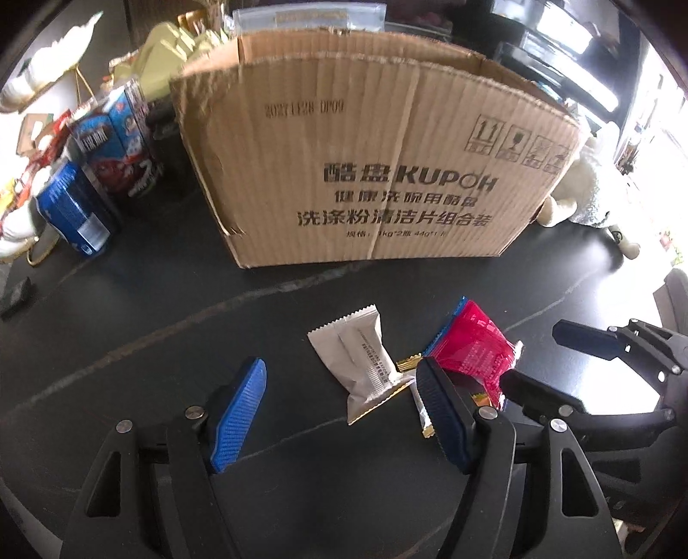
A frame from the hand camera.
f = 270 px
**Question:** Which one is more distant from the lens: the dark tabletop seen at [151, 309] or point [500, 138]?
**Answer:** dark tabletop seen at [151, 309]

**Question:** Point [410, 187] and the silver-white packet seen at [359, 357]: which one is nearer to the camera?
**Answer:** point [410, 187]

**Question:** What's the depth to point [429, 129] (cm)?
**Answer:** 10.0

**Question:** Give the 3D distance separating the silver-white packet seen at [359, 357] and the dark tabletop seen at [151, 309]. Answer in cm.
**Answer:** 17.5

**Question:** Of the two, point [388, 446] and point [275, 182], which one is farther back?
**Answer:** point [388, 446]

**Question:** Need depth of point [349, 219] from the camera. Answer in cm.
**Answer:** 15.7

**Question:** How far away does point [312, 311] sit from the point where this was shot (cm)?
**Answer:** 19.1

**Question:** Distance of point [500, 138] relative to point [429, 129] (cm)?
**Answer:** 4.2

